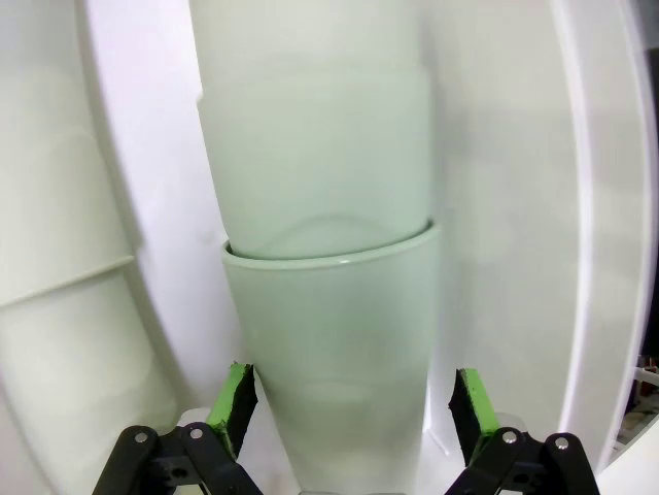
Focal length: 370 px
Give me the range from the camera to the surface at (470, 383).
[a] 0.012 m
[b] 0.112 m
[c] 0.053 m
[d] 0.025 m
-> b
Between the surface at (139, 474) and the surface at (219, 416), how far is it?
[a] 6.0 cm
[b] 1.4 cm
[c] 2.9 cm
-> c
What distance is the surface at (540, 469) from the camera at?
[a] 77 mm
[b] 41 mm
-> a
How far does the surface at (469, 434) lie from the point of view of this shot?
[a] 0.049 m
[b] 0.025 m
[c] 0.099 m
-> c
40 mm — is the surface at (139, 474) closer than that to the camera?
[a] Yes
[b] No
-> b
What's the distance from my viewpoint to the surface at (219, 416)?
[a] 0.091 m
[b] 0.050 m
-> a
